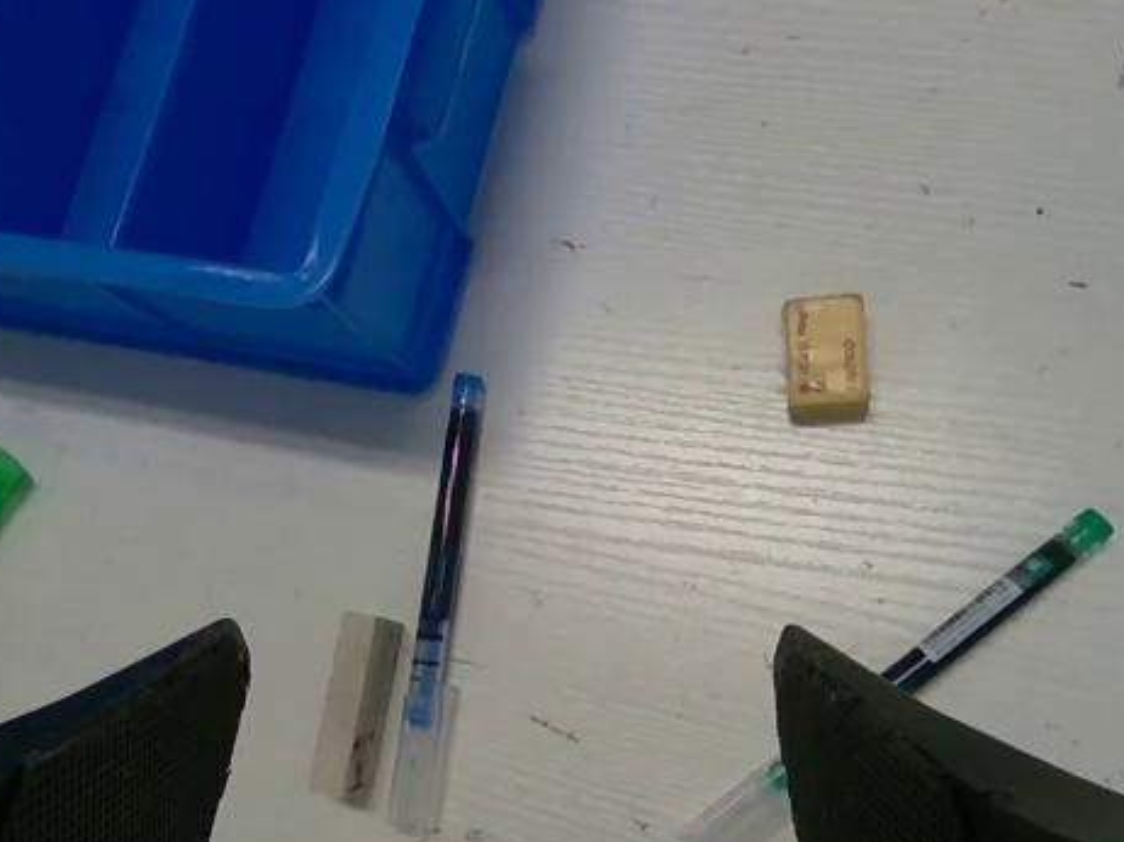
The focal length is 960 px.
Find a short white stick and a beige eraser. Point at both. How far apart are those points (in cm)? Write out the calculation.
Short white stick: pixel (356, 704), depth ≈ 28.0 cm
Beige eraser: pixel (825, 356), depth ≈ 27.0 cm
Gap in the image plane ≈ 16.8 cm
Depth gap = 28.0 − 27.0 = 1.0 cm
Distance = √(gap in the image plane² + depth gap²) = √(16.8² + 1.0²) = 16.8 cm
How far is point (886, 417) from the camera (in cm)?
27.3
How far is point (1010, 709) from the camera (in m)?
0.251
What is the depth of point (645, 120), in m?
0.310
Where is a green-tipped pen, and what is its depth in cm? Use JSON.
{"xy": [996, 594], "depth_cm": 25.1}
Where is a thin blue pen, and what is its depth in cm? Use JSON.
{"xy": [444, 548], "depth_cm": 29.6}
